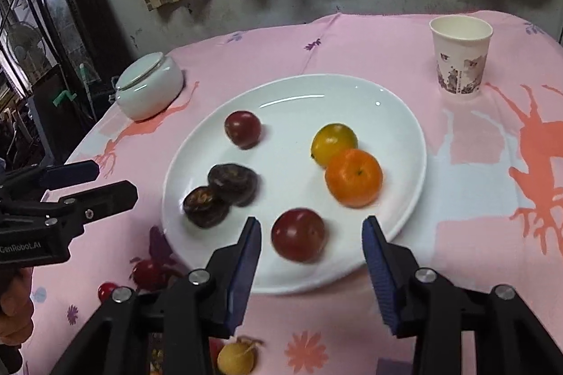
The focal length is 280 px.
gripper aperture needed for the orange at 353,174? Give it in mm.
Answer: 44 mm
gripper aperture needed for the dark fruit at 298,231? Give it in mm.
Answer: 39 mm
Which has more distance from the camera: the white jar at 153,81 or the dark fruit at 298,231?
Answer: the white jar
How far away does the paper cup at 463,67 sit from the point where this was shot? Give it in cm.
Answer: 24.9 cm
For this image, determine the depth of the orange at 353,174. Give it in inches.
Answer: 8.3 in
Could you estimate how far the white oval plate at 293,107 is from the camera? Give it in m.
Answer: 0.325 m
